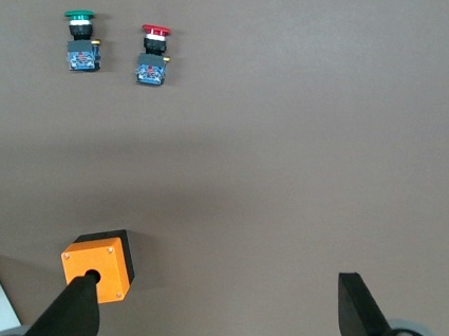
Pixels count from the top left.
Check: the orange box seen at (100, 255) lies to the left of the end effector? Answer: Yes.
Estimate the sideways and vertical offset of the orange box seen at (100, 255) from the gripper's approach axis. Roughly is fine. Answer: 0.18 metres left, 0.15 metres down.
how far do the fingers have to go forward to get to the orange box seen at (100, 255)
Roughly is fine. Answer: 0.37 metres.
